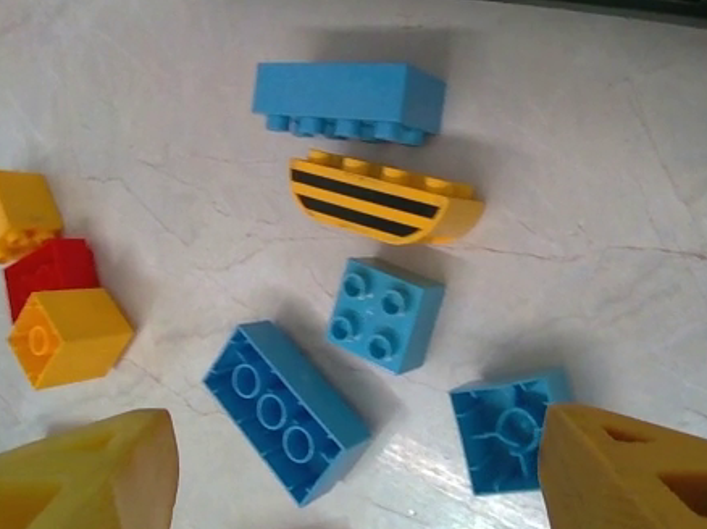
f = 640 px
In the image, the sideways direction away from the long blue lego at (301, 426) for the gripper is right.
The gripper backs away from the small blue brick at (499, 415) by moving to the left.
